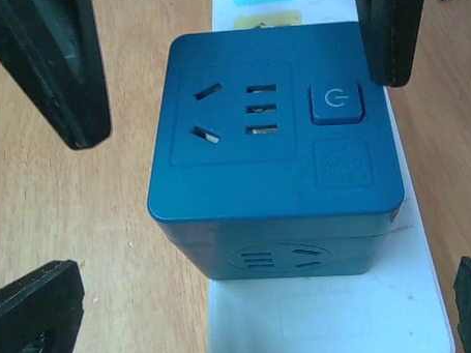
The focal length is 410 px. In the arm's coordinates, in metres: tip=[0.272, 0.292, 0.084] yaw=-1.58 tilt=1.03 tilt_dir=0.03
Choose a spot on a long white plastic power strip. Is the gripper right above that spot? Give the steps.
Long white plastic power strip: at (284, 333)
Spot straight below the gripper: (275, 316)
Error right in the picture ≈ 0.003 m
Error up in the picture ≈ -0.006 m
Picture right, in the arm's axes = (cos(yaw), sin(yaw)) = (cos(-1.58), sin(-1.58)) = (-0.009, -1.000)
Picture up, in the arm's axes = (-sin(yaw), cos(yaw)) = (1.000, -0.009)
Move = error right × picture right + error up × picture up = 0.003 × (-0.009, -1.000) + (-0.006) × (1.000, -0.009) = (-0.006, -0.003) m
Target = tip + move = (0.272, 0.292) + (-0.006, -0.003) = (0.266, 0.289) m
Distance to move = √((-0.006)² + (-0.003)²) = 0.007 m
Lined up (within 0.02 m)? 0.007 < 0.02, so yes
